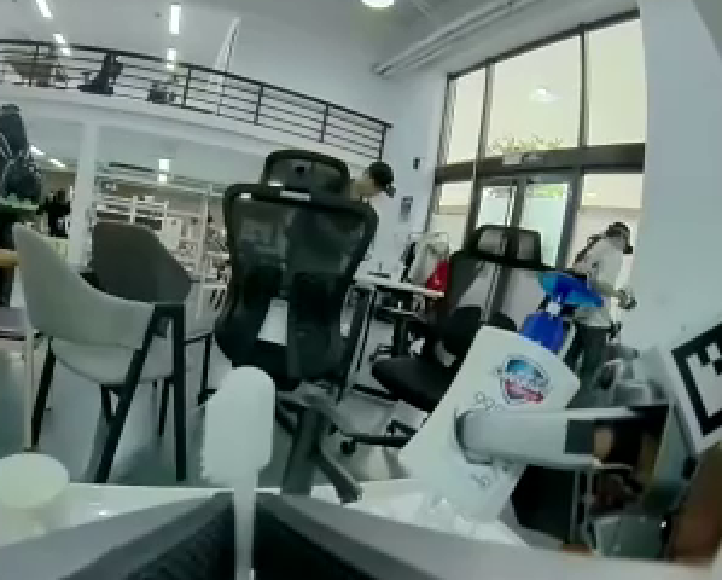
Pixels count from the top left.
Give the pixel coordinates of the held bottle. <525, 397>
